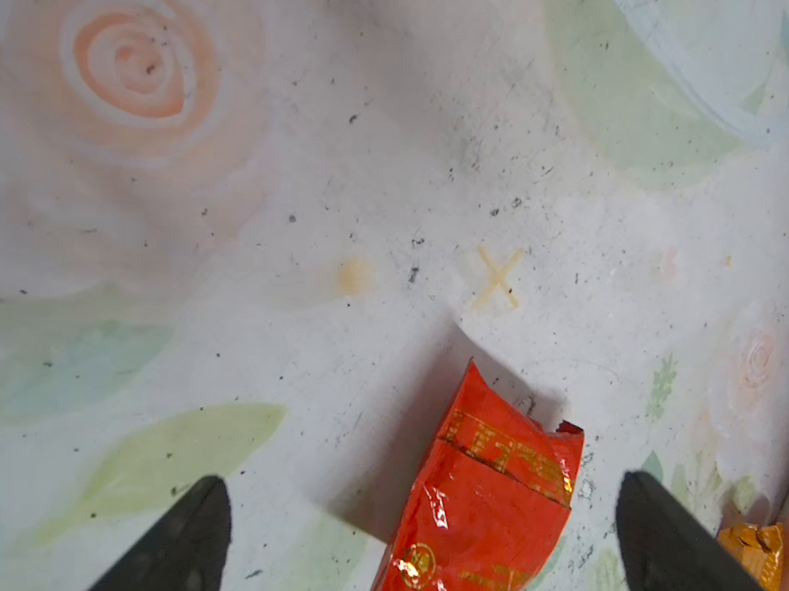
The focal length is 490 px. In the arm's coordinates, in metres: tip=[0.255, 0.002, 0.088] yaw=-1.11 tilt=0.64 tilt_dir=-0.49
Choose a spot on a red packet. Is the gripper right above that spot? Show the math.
Red packet: at (486, 510)
Spot straight below the gripper: (301, 371)
Gap right in the picture ≈ 0.056 m
Gap up in the picture ≈ -0.050 m
Picture right, in the arm's axes = (cos(yaw), sin(yaw)) = (cos(-1.11), sin(-1.11)) = (0.445, -0.896)
Picture up, in the arm's axes = (-sin(yaw), cos(yaw)) = (0.896, 0.445)
Move = gap right × picture right + gap up × picture up = 0.056 × (0.445, -0.896) + (-0.050) × (0.896, 0.445) = (-0.020, -0.072) m
New position = tip + move = (0.255, 0.002) + (-0.020, -0.072) = (0.235, -0.070) m
Distance to move = √((-0.020)² + (-0.072)²) = 0.075 m
Lined up (within 0.02 m)? 0.075 ≥ 0.02, so no
